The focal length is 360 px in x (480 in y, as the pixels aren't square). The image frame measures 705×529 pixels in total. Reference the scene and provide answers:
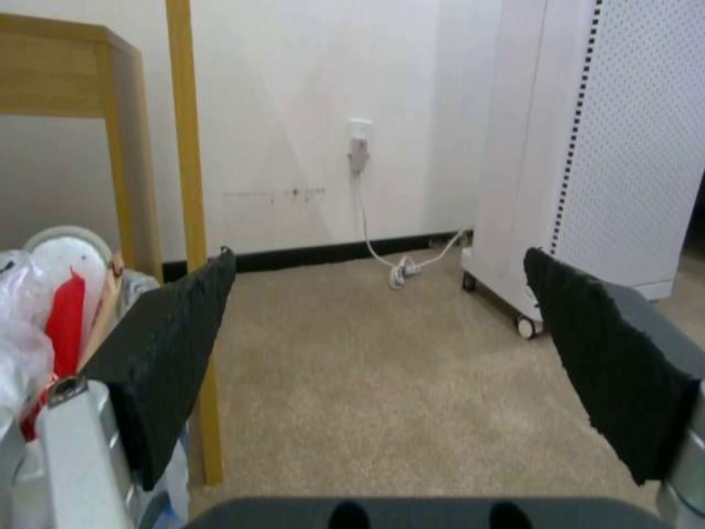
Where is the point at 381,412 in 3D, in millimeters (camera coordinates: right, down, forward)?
(52, 217, 688)

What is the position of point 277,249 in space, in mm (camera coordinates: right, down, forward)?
(-260, -35, 1213)

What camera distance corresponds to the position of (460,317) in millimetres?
1005

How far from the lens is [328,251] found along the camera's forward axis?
1.273m

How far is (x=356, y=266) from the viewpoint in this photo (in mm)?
1269

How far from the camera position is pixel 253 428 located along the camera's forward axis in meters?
0.636

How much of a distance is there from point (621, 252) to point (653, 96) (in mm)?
291

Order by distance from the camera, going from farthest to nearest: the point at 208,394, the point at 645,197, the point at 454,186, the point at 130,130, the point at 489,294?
1. the point at 454,186
2. the point at 489,294
3. the point at 645,197
4. the point at 130,130
5. the point at 208,394

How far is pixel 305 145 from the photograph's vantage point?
1.164 m

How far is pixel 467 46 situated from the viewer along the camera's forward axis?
1.290m

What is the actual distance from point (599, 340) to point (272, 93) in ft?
3.678

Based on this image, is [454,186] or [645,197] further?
[454,186]

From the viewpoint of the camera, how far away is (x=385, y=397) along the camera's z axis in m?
0.724

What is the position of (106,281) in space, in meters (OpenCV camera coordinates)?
(-0.228, 0.012, 0.323)

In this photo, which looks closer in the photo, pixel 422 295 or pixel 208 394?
pixel 208 394

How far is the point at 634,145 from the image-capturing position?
84.1 cm

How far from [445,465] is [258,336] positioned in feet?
1.619

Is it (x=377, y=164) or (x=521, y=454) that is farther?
(x=377, y=164)

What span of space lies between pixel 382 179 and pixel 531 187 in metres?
0.550

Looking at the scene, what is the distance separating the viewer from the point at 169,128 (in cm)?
101.2

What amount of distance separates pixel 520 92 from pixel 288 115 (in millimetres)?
665

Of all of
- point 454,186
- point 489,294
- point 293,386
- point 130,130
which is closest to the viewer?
point 130,130

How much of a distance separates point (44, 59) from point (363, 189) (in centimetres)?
92.8
